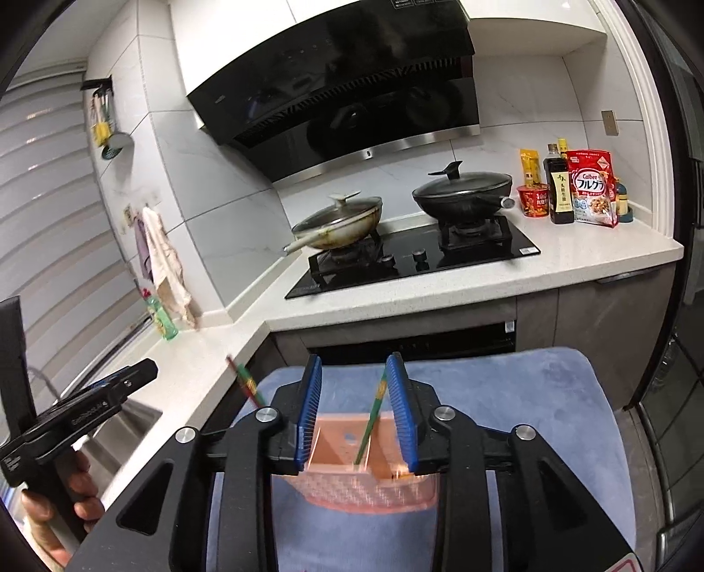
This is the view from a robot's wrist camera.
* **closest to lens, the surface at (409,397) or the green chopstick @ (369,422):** the surface at (409,397)
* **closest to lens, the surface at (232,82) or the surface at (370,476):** the surface at (370,476)
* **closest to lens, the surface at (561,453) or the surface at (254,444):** the surface at (254,444)
